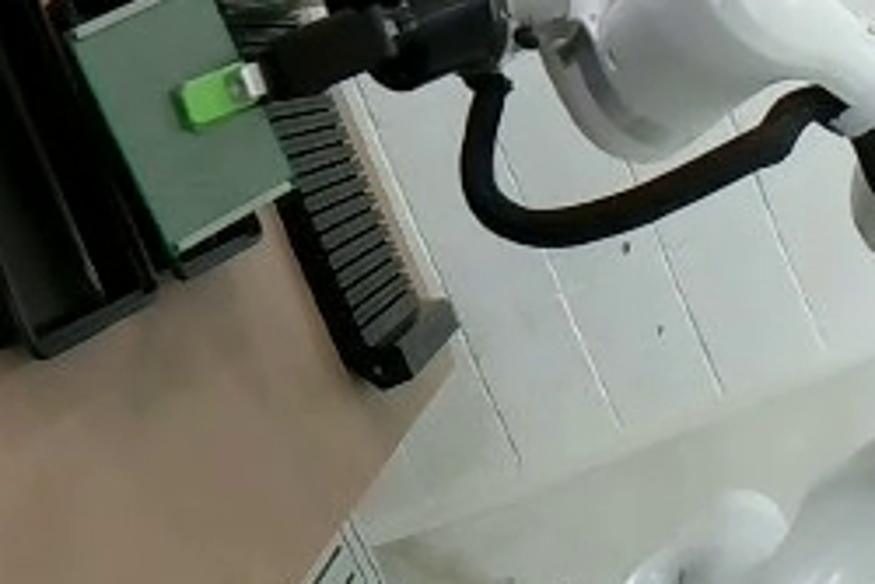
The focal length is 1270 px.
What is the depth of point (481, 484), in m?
2.28
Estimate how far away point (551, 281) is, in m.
2.21
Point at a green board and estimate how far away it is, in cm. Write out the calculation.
Position in the image: (197, 176)
Endpoints: (130, 5), (237, 218)
Span in pixels = √((237 - 130)² + (218 - 5)²) = 238 px
Actual span ≈ 11.7 cm
Depth = focal length · actual span / span in pixels = 1270 · 11.7 / 238 = 62.4 cm
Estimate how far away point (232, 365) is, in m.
0.78
